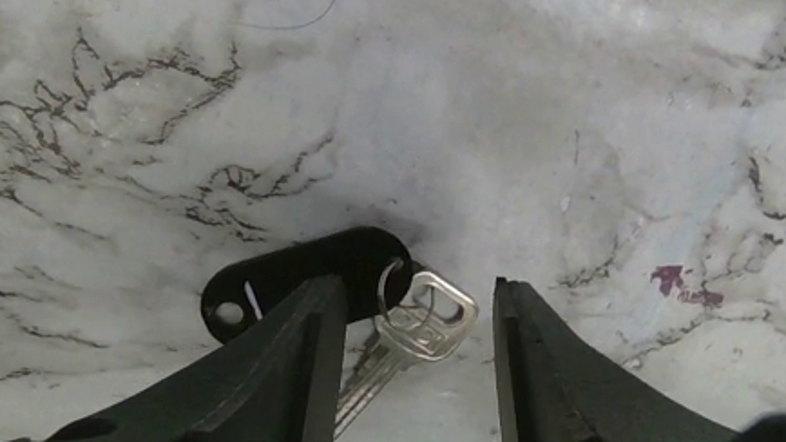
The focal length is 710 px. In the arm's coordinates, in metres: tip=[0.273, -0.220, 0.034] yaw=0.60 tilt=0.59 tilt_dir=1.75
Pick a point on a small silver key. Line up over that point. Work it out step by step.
Small silver key: at (413, 334)
Going straight down, the gripper lands at: (403, 264)
Error right in the picture ≈ 0.003 m
Error up in the picture ≈ -0.022 m
Picture right, in the arm's axes = (cos(yaw), sin(yaw)) = (cos(0.60), sin(0.60)) = (0.825, 0.565)
Picture up, in the arm's axes = (-sin(yaw), cos(yaw)) = (-0.565, 0.825)
Move = error right * picture right + error up * picture up = 0.003 * (0.825, 0.565) + (-0.022) * (-0.565, 0.825) = (0.015, -0.016) m
Goal = tip + move = (0.273, -0.220) + (0.015, -0.016) = (0.288, -0.236) m
Distance to move = sqrt(0.015^2 + (-0.016)^2) = 0.022 m
Lined up to begin with (within 0.02 m)? 0.022 >= 0.02, so no
